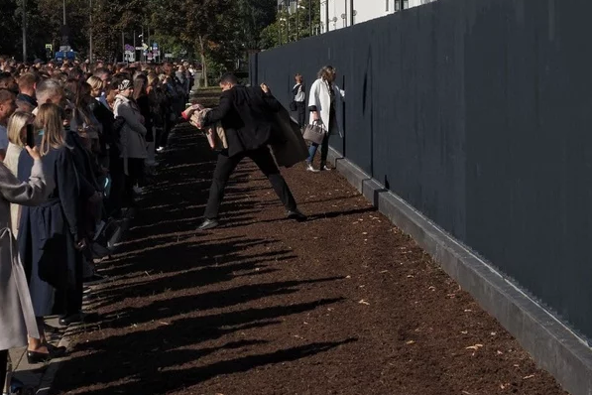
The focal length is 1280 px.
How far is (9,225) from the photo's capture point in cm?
748

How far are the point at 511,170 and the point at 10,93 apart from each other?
382 centimetres

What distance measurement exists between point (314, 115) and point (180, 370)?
12798 millimetres

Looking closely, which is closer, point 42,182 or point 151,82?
point 42,182

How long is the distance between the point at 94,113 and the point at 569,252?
823cm

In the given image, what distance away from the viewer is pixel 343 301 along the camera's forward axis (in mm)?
10724

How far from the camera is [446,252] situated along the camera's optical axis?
11.5 metres

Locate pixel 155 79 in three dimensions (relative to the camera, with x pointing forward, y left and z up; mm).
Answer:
(25157, 2771, 2312)

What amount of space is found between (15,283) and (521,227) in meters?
3.68

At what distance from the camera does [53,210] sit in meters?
9.32

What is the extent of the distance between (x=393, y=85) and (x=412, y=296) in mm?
6022

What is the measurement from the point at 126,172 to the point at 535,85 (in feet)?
29.4

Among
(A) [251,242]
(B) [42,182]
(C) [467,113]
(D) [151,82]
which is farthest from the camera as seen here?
(D) [151,82]

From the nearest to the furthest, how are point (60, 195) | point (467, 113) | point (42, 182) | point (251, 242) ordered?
point (42, 182)
point (60, 195)
point (467, 113)
point (251, 242)

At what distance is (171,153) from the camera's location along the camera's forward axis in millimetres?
29353

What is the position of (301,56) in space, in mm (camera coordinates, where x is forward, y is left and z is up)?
(34521, -160, 3813)

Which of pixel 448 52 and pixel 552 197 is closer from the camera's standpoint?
pixel 552 197

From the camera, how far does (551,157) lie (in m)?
8.23

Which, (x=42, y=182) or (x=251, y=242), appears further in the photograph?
(x=251, y=242)

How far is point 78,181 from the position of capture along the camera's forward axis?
31.1 ft

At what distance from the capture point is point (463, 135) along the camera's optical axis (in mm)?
11455

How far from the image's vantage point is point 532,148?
345 inches

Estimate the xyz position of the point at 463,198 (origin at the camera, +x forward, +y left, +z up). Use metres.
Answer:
(11.48, -1.50, -0.01)
